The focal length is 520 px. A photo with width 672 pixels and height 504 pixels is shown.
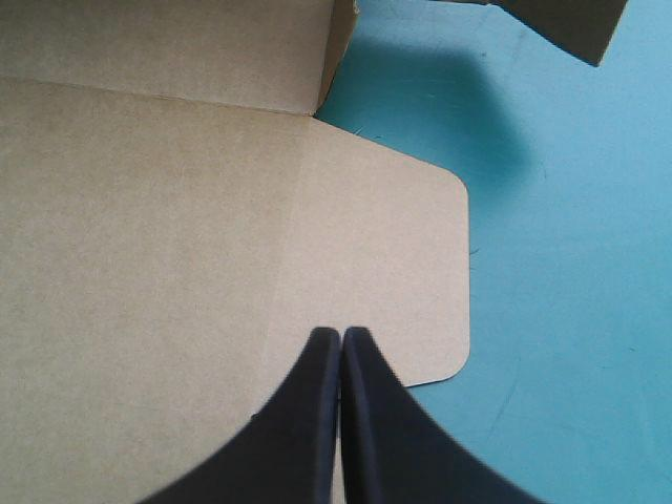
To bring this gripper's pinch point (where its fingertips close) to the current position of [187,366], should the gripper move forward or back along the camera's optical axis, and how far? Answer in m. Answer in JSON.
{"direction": "forward", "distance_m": 0.118}

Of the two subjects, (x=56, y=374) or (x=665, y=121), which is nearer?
(x=56, y=374)

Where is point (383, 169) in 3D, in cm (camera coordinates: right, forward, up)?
(2.8, 30.1, 3.4)

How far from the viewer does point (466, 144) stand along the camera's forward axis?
12.46 inches

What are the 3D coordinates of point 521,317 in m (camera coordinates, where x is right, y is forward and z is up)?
(0.094, 0.262, -0.045)

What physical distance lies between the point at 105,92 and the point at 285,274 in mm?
162

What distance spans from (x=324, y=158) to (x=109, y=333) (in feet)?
0.48

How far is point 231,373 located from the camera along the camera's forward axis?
240mm

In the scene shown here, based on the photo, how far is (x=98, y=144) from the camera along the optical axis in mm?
297

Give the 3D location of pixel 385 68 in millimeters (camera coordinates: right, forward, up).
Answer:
(34, 345, 105)

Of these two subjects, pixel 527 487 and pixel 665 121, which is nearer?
pixel 527 487

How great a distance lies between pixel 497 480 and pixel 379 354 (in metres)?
0.04

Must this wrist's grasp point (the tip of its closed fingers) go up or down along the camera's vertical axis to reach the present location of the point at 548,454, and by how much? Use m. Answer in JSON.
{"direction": "down", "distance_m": 0.068}

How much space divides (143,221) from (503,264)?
19.2cm

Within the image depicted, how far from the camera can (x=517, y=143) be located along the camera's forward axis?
319mm

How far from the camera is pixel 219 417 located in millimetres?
231

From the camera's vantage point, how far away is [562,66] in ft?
1.16

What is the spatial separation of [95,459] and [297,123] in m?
0.20

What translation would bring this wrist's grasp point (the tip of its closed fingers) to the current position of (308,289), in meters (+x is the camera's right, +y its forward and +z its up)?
(-0.015, 0.139, 0.001)

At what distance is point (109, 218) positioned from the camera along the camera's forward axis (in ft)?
0.90

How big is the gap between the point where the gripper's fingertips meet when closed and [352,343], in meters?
0.02

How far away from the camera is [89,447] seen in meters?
0.22

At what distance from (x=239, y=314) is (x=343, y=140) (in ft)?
0.40

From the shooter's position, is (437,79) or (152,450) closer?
(152,450)

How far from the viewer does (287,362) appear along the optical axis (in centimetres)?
24.4
